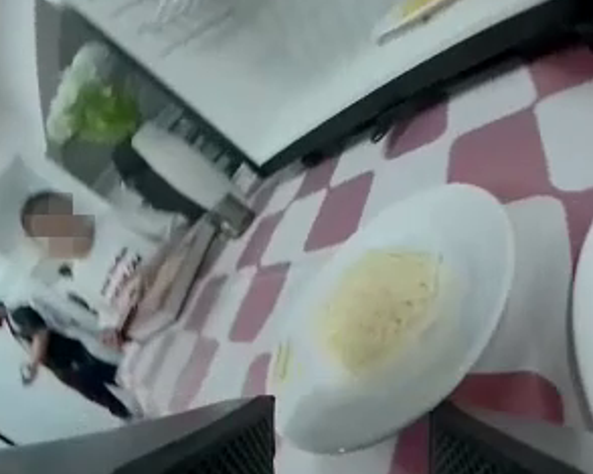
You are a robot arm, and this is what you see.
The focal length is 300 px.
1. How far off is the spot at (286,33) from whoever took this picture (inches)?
about 17.8 inches
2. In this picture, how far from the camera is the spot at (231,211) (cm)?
about 44.0 centimetres
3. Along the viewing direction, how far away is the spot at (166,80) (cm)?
about 34.8 centimetres
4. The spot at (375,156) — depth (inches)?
about 11.3 inches
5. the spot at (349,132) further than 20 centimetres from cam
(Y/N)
Y
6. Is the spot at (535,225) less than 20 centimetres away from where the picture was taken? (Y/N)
Y
